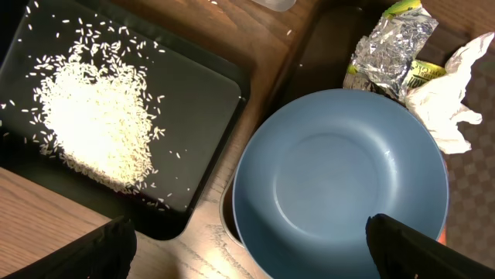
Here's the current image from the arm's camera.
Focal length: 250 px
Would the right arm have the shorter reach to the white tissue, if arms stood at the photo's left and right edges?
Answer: yes
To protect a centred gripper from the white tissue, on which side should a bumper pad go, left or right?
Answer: right
